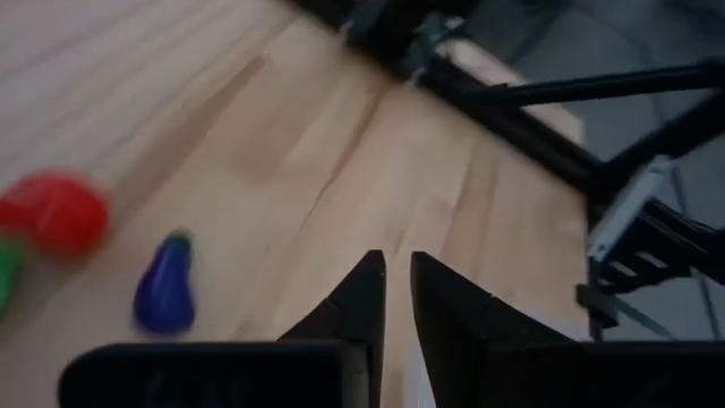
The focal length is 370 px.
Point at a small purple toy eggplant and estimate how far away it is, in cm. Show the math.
Location: (164, 312)
Opposite edges: (164, 240), (164, 334)
Size in the image = 334 − 240 = 94 px
Physical size ≈ 6.3 cm
Depth = focal length × physical size / size in the image = 370 × 6.3 / 94 = 24.8 cm
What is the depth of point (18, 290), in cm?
22.5
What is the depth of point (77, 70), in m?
0.313
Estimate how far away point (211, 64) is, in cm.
37.7
